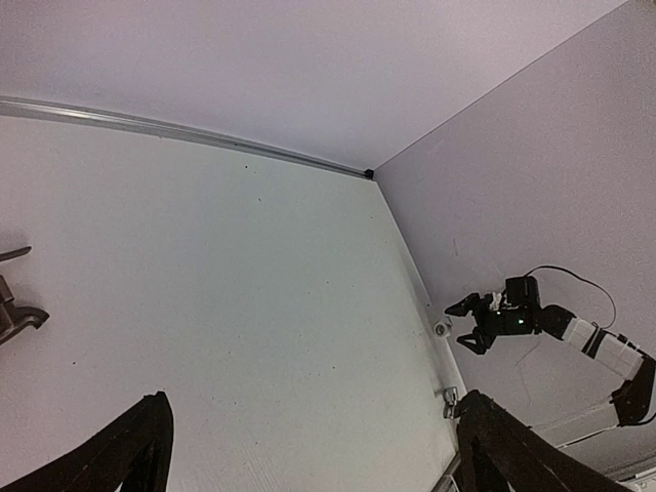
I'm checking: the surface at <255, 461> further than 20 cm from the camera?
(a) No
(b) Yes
b
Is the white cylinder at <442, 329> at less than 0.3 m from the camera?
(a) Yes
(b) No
b
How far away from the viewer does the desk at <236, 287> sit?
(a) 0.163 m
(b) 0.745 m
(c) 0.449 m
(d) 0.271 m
c
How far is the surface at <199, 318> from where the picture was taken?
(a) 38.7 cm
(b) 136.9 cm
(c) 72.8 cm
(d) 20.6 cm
a
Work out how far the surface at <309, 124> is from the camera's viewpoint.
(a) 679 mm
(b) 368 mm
a
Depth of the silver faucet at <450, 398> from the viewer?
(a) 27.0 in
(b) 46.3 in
a
